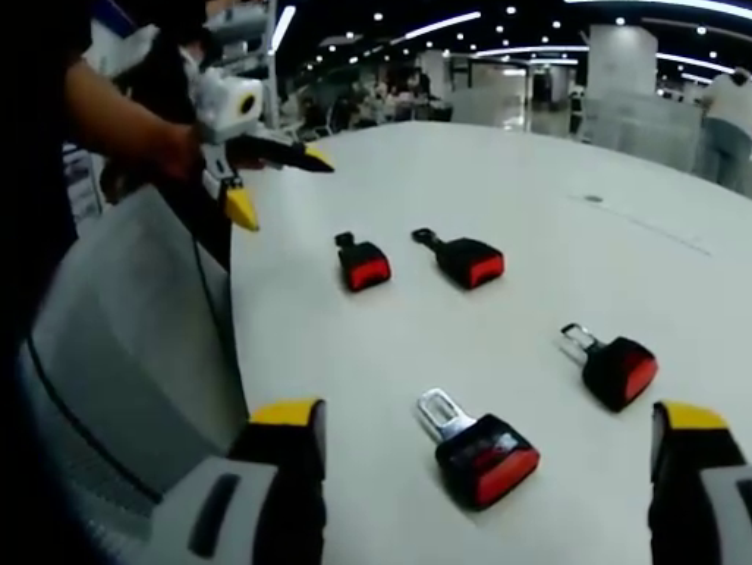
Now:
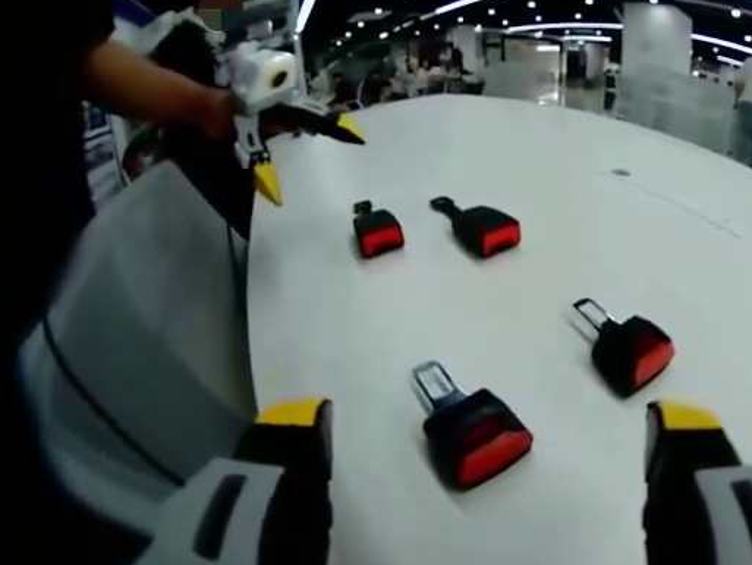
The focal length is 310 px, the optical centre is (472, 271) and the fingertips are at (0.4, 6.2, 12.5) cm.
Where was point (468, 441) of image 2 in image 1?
[480, 464]
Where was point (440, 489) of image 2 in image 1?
[457, 511]
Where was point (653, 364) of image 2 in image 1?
[639, 380]
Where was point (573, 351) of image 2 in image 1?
[564, 373]
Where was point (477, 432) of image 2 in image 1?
[487, 454]
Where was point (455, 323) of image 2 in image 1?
[450, 353]
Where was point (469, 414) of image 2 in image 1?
[478, 439]
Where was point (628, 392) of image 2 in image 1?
[618, 407]
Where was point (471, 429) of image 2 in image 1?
[481, 452]
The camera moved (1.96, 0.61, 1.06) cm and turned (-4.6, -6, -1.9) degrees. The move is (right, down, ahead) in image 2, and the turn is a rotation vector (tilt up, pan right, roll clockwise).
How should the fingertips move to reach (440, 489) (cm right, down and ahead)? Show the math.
Match in image 1: (457, 511)
Lens distortion: noticeable, but triangulation still works here
Corrected for the turn = (457, 511) rotated by (4.6, 6, 1.9) degrees = (482, 473)
Shift in x = 482 − 440 = 42 px
Pixels from centre = 482 − 472 = 10 px
Depth = (focal length × move right − pixels from centre × move ahead) / shift = (310 × 1.96 − 10 × 1.06) / 42 = (607.6 − 10.6) / 42 = 597 / 42 = 14.2 cm
Right of the camera ≈ -1.8 cm
Down from the camera ≈ 12.3 cm
From the fingertips = (right, down, depth) − fingertips = (-1.8, 12.3, 14.2) − (0.4, 6.2, 12.5) = (-2.2, 6.1, 1.7) cm
Between the fingers? no
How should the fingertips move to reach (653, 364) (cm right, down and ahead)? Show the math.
Match in image 1: (639, 380)
Lens distortion: noticeable, but triangulation still works here
Corrected for the turn = (639, 380) rotated by (4.6, 6, 1.9) degrees = (675, 365)
Shift in x = 675 − 653 = 22 px
Pixels from centre = 675 − 472 = 203 px
Depth = (focal length × move right − pixels from centre × move ahead) / shift = (310 × 1.96 − 203 × 1.06) / 22 = (607.6 − 215.18) / 22 = 392.42 / 22 = 17.8 cm
Right of the camera ≈ 12.2 cm
Down from the camera ≈ 6.4 cm
From the fingertips = (right, down, depth) − fingertips = (12.2, 6.4, 17.8) − (0.4, 6.2, 12.5) = (11.8, 0.2, 5.3) cm
Between the fingers? no
